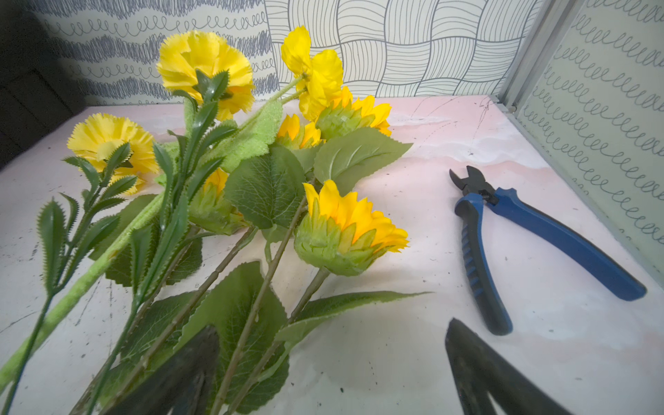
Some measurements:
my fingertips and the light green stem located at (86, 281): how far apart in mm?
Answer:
142 mm, roughly.
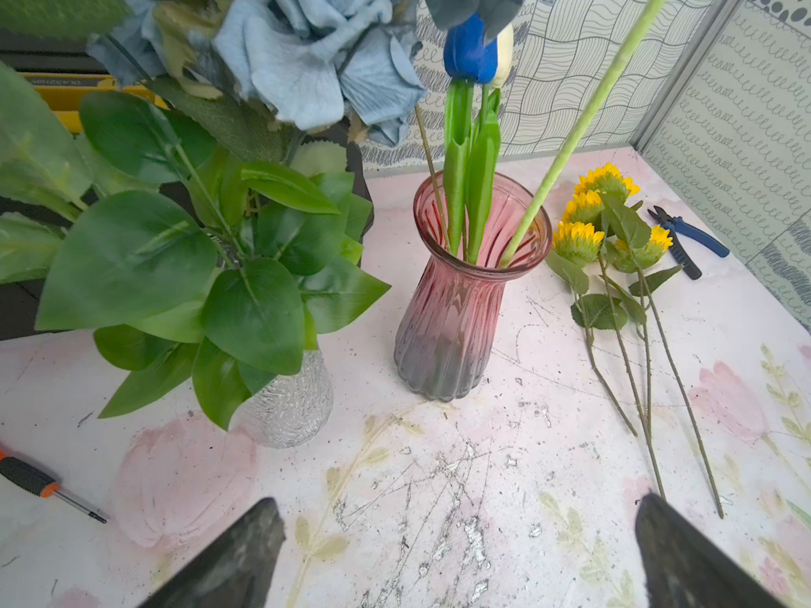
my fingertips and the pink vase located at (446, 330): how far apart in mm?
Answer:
218 mm, roughly.
